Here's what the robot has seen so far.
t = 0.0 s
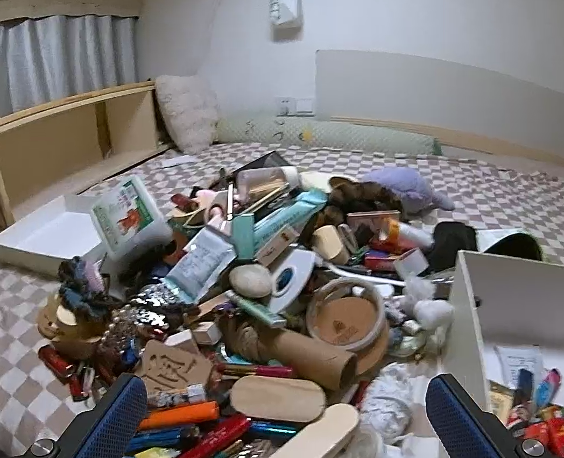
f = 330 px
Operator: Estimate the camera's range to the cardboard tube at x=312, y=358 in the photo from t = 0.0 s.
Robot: about 30.2 centimeters
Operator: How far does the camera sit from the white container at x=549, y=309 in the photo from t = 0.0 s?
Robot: about 30.5 centimeters
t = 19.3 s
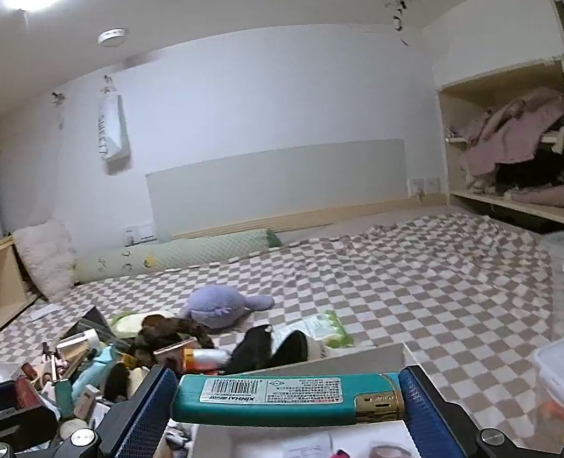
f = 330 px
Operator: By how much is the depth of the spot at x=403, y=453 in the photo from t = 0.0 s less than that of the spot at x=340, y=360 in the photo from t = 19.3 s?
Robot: 16.2 centimeters
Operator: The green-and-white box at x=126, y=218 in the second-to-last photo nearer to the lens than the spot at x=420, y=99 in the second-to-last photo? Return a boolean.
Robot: true
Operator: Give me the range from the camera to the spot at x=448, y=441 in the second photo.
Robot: about 6.2 centimeters
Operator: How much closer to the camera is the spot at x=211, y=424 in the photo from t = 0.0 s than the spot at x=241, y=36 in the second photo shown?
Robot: 103.9 centimeters
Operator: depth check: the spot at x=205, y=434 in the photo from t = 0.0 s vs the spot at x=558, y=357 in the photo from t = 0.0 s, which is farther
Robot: the spot at x=558, y=357 in the photo from t = 0.0 s
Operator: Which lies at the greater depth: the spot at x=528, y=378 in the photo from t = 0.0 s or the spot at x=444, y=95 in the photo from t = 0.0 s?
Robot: the spot at x=444, y=95 in the photo from t = 0.0 s
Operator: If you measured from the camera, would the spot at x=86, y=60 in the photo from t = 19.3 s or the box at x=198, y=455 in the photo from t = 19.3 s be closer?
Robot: the box at x=198, y=455 in the photo from t = 19.3 s
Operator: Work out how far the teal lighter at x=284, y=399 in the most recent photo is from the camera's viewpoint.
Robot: about 9.9 centimeters
